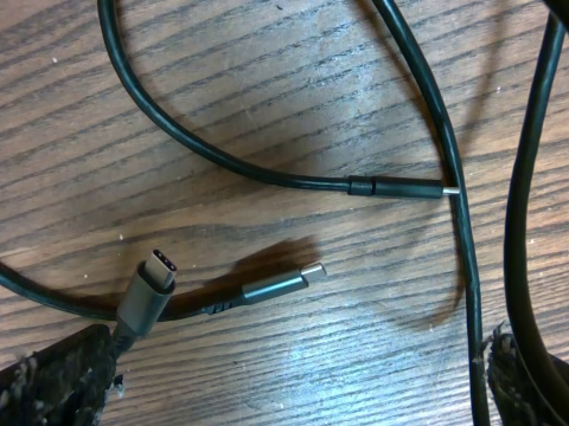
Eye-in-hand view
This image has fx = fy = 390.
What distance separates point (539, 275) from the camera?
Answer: Approximately 5.4 inches.
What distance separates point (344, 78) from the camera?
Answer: Approximately 4.8 inches.
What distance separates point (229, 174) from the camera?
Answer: Approximately 5.1 inches.
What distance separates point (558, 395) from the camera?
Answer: Approximately 2.6 inches.
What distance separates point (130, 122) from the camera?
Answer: Approximately 5.0 inches.
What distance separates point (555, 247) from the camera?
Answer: Approximately 5.3 inches.
